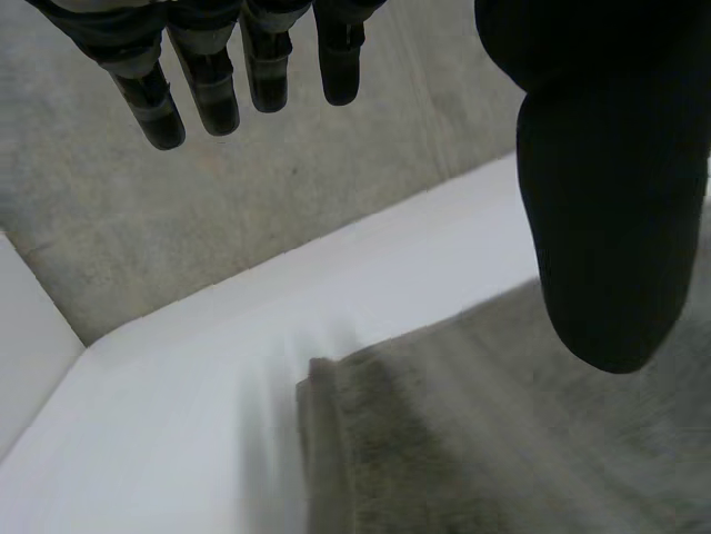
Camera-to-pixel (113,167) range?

548 millimetres

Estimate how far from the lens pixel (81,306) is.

587 millimetres

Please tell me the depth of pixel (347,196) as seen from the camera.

629 millimetres

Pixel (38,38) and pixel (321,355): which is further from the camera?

pixel (38,38)

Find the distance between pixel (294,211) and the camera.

618 millimetres

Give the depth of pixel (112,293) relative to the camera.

591 millimetres

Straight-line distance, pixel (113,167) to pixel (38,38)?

154 millimetres

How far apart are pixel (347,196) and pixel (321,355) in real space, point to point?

345 millimetres

